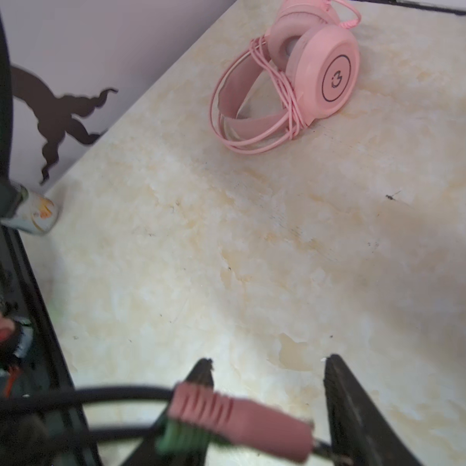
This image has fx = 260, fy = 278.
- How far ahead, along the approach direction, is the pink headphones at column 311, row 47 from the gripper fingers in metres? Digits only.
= 0.291
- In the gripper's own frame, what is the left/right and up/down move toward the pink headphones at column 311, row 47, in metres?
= 0.054 to the right, then 0.119 up
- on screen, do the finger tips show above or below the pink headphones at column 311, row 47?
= below
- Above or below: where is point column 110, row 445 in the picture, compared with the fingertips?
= below
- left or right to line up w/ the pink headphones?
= right
